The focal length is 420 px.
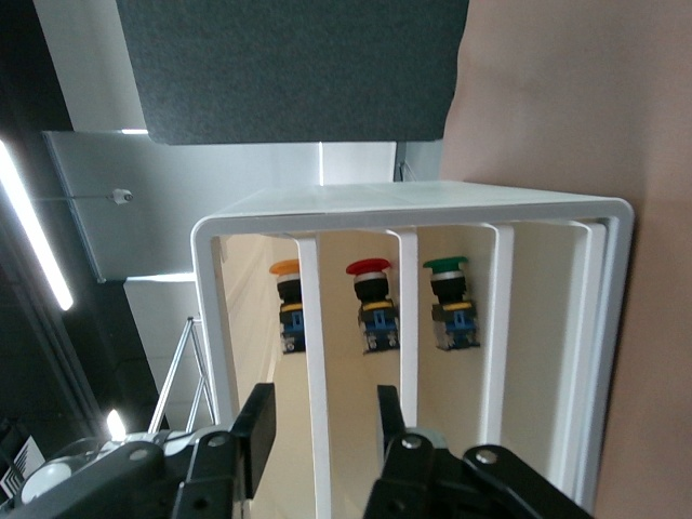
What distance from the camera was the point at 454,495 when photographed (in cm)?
10.5

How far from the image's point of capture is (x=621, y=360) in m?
0.304

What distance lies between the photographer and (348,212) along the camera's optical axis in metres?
0.264

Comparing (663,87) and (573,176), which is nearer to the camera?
(663,87)

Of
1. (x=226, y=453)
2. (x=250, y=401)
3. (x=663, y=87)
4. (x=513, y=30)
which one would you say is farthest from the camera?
(x=513, y=30)

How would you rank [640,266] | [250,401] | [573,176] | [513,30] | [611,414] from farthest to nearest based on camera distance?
[513,30]
[573,176]
[611,414]
[640,266]
[250,401]

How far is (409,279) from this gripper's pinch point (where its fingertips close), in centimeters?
13.8

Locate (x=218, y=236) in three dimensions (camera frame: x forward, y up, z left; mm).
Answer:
(260, 17, 81)

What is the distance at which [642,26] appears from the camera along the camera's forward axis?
27.6cm

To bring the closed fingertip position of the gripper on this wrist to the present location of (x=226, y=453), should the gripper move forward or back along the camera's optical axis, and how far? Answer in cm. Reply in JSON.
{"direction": "back", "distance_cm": 5.3}

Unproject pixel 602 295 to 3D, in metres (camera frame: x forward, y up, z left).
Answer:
(0.298, -0.023, -0.182)

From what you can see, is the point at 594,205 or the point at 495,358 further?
the point at 495,358

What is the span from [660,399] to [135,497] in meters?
0.307

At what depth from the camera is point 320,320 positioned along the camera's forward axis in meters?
0.277

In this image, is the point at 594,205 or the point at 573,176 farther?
the point at 573,176

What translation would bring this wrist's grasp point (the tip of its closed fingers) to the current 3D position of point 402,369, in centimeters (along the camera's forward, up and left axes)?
(13.6, -1.3, -4.9)

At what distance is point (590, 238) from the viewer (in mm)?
288

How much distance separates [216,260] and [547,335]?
0.276 m

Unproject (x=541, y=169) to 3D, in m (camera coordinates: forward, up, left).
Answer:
(0.403, 0.092, -0.185)

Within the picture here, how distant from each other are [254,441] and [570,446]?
0.986 feet

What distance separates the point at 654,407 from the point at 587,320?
2.63 inches

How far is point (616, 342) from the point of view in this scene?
0.309 m

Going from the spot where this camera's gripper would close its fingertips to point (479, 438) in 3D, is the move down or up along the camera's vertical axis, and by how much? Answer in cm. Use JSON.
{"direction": "down", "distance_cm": 7.9}

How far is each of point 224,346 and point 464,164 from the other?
45.7 cm

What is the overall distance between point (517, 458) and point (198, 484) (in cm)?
7.9

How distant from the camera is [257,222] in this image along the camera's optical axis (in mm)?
259

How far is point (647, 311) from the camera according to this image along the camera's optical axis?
0.914 ft
